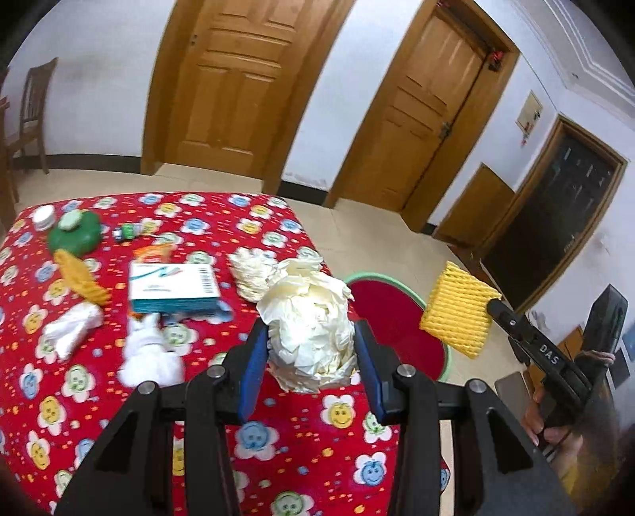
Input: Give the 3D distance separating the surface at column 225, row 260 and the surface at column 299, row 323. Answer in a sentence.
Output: The surface at column 225, row 260 and the surface at column 299, row 323 are 0.23 m apart.
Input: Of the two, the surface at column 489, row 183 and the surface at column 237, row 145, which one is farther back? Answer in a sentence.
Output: In this photo, of the surface at column 489, row 183 and the surface at column 237, row 145, the more distant one is the surface at column 489, row 183.
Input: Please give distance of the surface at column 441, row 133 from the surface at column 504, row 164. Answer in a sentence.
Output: The direct distance between the surface at column 441, row 133 and the surface at column 504, row 164 works out to 0.71 m.
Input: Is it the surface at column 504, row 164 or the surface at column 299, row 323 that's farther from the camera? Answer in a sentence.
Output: Of the surface at column 504, row 164 and the surface at column 299, row 323, the camera is farther from the surface at column 504, row 164.
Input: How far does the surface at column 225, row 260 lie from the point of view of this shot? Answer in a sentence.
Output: The surface at column 225, row 260 lies at roughly 0.30 m from the camera.
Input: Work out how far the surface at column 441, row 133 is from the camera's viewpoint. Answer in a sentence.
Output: The camera sees the surface at column 441, row 133 at a depth of 1.67 m.
